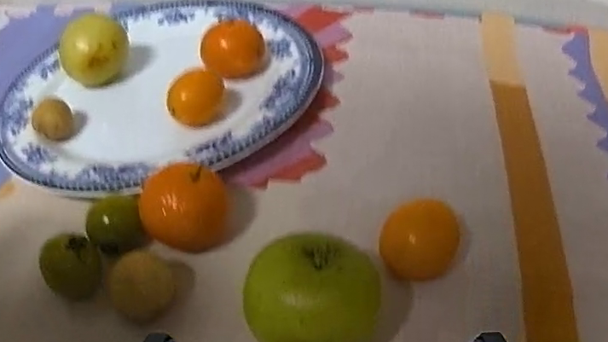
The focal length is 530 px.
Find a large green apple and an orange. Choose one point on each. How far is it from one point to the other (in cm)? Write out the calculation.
Large green apple: pixel (314, 290), depth ≈ 16.9 cm
Orange: pixel (418, 244), depth ≈ 20.8 cm
Offset in the image plane ≈ 4.2 cm
Depth offset = 20.8 - 16.9 = 3.9 cm
Total distance = √(offset in the image plane² + depth offset²) = √(4.2² + 3.9²) = 5.7 cm
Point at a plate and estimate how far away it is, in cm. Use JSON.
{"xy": [129, 136], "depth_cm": 29.0}
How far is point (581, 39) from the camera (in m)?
0.36
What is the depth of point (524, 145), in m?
0.28
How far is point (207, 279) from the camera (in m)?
0.22
